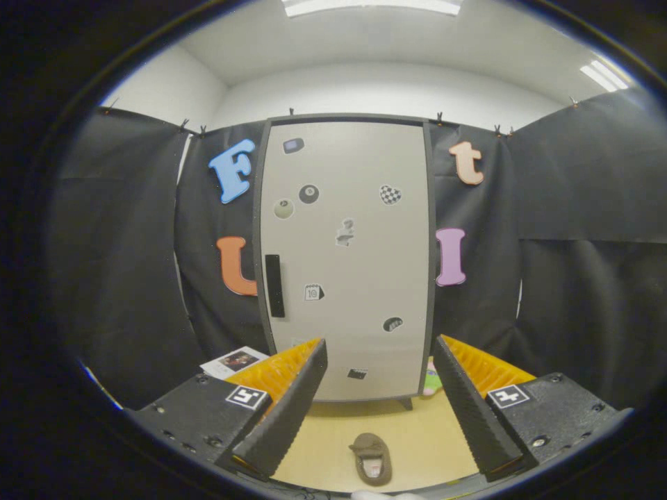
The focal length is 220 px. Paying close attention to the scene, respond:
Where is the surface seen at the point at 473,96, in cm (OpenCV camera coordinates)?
(87.6, -124.3, 93.5)

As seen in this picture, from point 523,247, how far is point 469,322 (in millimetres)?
567

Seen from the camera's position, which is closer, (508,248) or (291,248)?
(291,248)

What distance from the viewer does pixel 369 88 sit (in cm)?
101.5

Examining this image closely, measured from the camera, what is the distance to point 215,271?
97.5 cm

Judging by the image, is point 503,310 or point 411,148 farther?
point 503,310

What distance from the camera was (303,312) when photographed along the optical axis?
1.510ft

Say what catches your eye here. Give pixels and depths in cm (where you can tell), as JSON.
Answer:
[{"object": "floor", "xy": [424, 430]}, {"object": "dark vertical handle", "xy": [275, 285], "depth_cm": 45.2}, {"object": "printed sheet", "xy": [235, 362], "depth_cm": 70.8}, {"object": "black cloth wall", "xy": [590, 228]}]

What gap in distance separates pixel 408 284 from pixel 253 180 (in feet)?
2.971

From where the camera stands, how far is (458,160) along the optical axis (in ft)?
3.137

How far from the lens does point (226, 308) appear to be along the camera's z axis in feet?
3.166

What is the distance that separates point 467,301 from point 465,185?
0.702 meters

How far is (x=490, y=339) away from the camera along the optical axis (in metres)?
0.948

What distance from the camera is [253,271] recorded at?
962 mm

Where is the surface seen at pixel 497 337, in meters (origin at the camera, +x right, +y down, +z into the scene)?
(0.918, 0.590, 0.934)

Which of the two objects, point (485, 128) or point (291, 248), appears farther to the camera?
point (485, 128)

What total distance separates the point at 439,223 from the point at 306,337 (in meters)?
0.853

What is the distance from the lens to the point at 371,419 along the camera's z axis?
0.505m
